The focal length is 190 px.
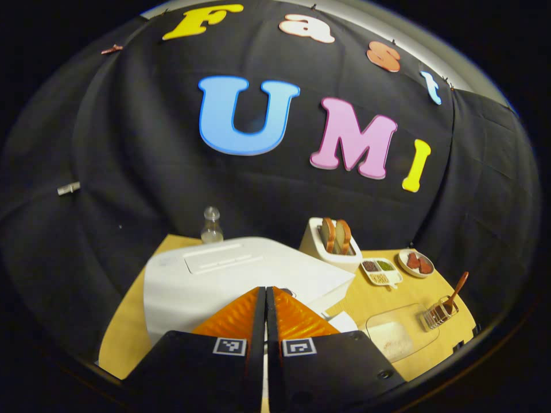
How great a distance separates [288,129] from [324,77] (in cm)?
28.2

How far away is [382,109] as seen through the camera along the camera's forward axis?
0.55m

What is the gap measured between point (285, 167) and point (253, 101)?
0.28 m

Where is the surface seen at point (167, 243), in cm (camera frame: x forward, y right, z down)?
(56.9, -38.7, 15.1)

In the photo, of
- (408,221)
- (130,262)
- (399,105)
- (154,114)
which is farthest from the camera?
(408,221)

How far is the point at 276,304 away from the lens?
107mm

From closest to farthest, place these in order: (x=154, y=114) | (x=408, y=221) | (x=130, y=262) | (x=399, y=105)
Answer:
(x=154, y=114)
(x=399, y=105)
(x=130, y=262)
(x=408, y=221)

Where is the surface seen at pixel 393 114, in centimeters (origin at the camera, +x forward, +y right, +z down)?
(56.1, 50.3, -44.0)

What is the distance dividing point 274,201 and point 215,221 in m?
0.25

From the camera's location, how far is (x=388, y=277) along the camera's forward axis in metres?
0.53

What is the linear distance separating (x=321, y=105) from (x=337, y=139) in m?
0.15

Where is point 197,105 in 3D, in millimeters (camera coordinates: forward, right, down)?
(467, -241, -370)

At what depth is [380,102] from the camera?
0.54m

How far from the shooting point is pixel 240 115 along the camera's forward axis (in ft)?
1.68

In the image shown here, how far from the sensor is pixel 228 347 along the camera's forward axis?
0.05 m

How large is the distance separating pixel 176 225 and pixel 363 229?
80.0 cm

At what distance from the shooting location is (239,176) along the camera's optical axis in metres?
0.59

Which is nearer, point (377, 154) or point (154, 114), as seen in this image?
point (154, 114)

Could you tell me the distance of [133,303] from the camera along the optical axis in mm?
290

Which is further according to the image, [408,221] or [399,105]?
[408,221]

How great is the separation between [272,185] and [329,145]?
263 mm

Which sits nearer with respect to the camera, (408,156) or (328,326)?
(328,326)

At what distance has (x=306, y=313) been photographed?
9.5 cm
